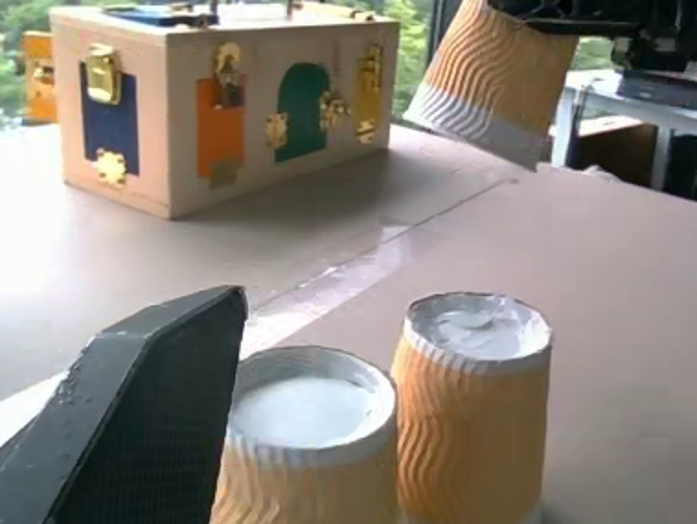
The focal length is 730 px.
Of the surface at [274, 87] and the surface at [258, 296], which is a longer way from the camera?
Answer: surface at [274, 87]
Kindly provide the distance between the surface at [344, 144] and the surface at [530, 383]. [mm] Roughly is fine.
Answer: 469
Along the viewing direction, how far away is the surface at [628, 2]? [mm] Roughly is fine.
Answer: 325
Please estimate how far the surface at [274, 87] lies from the surface at [628, 2]. [mm] Roughly is fine.
Answer: 310
Which one is less deep in the scene, the surface at [530, 383] or the surface at [344, 144]?
Answer: surface at [530, 383]
